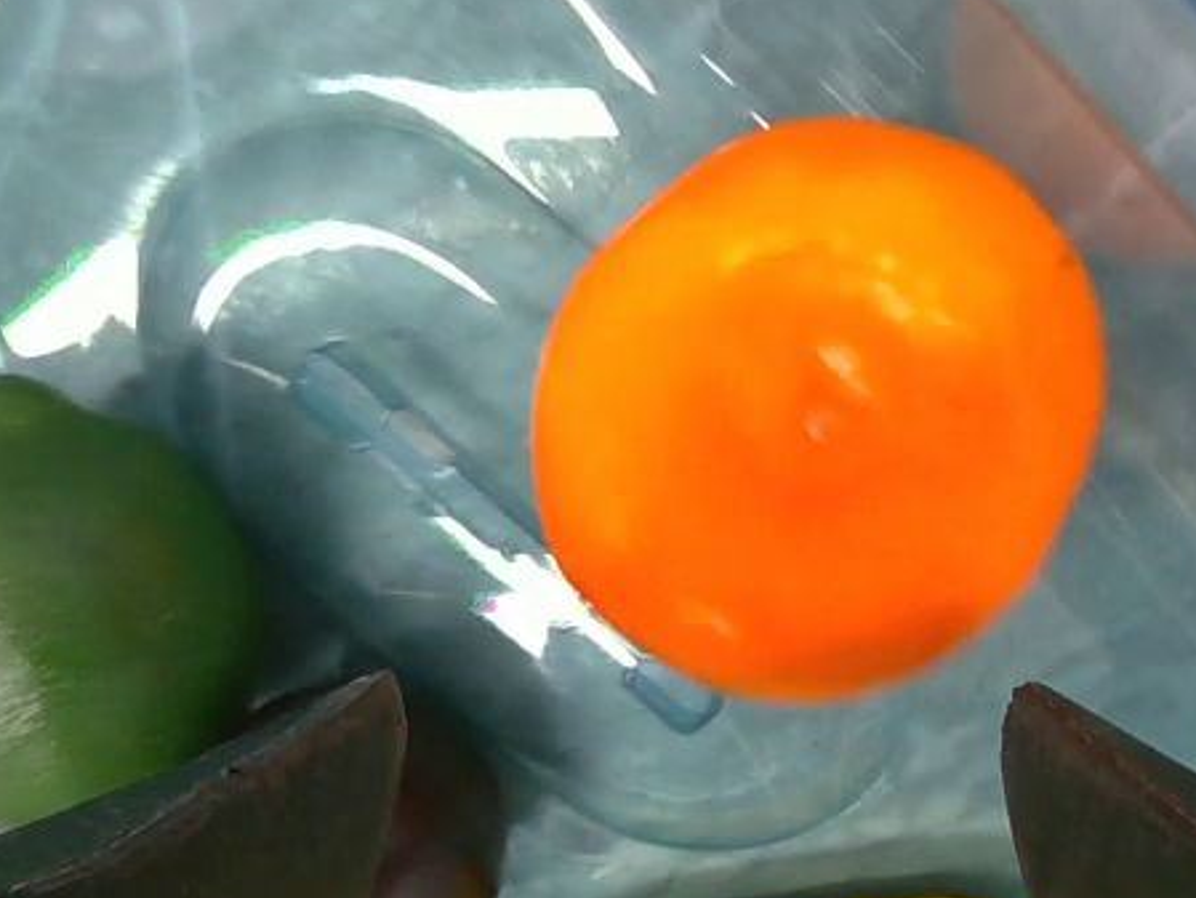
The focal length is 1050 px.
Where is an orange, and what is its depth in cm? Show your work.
Location: (827, 374)
Opposite edges: (610, 621), (1032, 199)
Size in the image = √((1032 − 610)² + (621 − 199)²) = 597 px
Actual size ≈ 8.1 cm
Distance = focal length × actual size ÷ size in the image = 1050 × 8.1 ÷ 597 = 14.2 cm
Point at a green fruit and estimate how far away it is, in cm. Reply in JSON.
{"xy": [57, 579], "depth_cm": 17.2}
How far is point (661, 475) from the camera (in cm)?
14.0
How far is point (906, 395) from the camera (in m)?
0.130
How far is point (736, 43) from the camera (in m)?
0.176
